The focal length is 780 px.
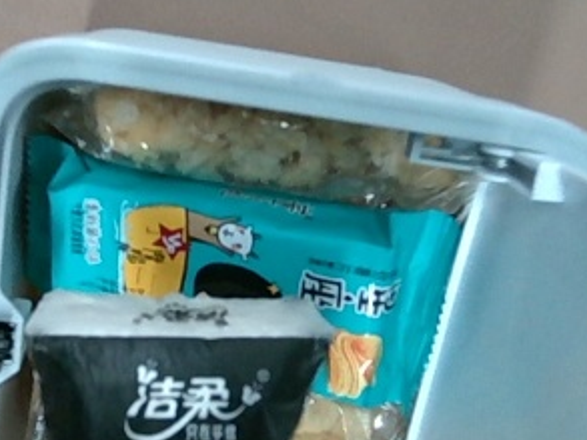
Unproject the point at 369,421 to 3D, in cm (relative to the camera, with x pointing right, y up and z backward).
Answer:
(1.9, -5.2, -20.2)

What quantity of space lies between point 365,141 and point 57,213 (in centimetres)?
8.1

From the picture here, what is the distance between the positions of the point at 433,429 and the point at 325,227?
0.064m

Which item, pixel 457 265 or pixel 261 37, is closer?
pixel 457 265

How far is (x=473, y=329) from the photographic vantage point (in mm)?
197

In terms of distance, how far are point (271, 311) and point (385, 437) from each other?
0.089 meters

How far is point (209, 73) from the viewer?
158 millimetres

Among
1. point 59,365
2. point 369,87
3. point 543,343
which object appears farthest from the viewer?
point 543,343

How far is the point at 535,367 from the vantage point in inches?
7.44

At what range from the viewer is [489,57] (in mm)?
284

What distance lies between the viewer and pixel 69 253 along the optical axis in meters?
0.200

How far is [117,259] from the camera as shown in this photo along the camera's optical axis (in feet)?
0.648

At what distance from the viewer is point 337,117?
0.527 ft

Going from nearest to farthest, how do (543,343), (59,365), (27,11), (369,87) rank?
(59,365)
(369,87)
(543,343)
(27,11)

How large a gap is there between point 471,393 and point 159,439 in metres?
0.108

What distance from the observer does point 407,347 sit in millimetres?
197

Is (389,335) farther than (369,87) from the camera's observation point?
Yes

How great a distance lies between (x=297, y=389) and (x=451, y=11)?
193mm

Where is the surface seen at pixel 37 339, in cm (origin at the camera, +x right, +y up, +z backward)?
(-3.9, -1.8, -11.6)

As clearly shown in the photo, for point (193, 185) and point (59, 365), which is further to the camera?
point (193, 185)

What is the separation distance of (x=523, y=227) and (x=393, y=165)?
0.033m

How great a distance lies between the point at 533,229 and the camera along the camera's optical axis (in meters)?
0.178

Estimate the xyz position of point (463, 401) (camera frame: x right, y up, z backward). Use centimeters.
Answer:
(4.3, -4.6, -20.4)
